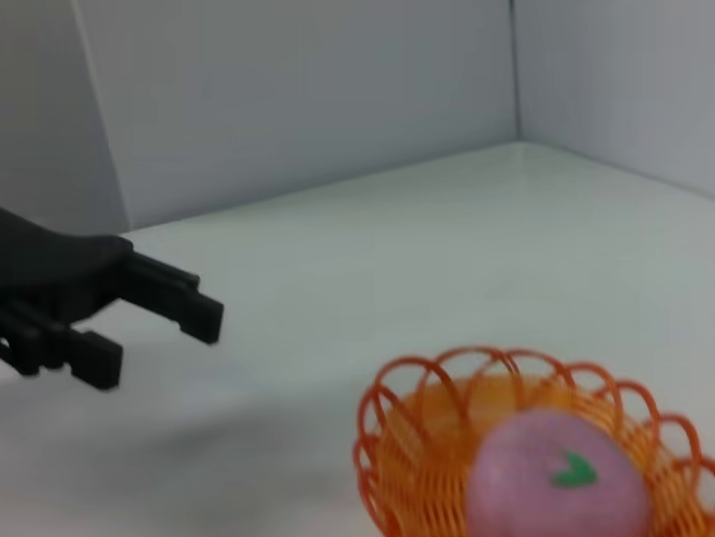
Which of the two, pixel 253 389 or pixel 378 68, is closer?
pixel 253 389

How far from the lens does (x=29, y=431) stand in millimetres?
502

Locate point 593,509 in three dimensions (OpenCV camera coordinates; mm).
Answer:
(79, 81, 306)

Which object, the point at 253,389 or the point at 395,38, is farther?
the point at 395,38

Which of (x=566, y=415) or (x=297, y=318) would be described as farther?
(x=297, y=318)

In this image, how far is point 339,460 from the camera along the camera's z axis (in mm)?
433

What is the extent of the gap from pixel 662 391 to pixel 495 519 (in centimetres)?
17.4

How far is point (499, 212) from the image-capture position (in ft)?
2.417

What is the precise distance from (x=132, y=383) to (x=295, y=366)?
0.315 feet

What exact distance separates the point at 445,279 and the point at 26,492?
298 millimetres

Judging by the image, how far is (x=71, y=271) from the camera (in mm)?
405

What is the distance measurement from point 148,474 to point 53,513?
0.148ft

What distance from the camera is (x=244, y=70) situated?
822 mm

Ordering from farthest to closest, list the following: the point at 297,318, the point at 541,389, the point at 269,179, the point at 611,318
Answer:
1. the point at 269,179
2. the point at 297,318
3. the point at 611,318
4. the point at 541,389

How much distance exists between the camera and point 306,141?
864mm

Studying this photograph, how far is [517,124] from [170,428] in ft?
1.889

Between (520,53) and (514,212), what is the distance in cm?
24.3

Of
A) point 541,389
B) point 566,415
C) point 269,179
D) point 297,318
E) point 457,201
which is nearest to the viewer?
point 566,415

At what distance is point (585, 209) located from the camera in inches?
28.19

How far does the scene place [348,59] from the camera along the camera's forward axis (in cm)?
85.4

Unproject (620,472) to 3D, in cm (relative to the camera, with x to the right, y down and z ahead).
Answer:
(9.2, 7.1, 31.8)

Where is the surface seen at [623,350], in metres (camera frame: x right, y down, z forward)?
(0.144, 0.044, 0.494)

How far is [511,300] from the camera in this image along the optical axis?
22.67 inches
